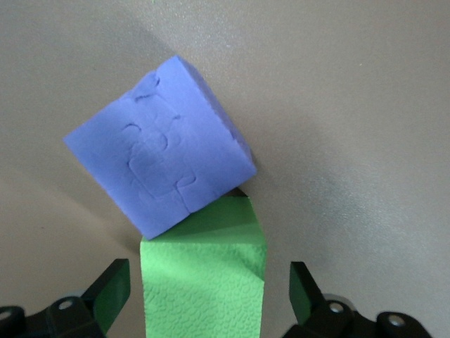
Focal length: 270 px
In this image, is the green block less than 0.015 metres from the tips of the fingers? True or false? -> false
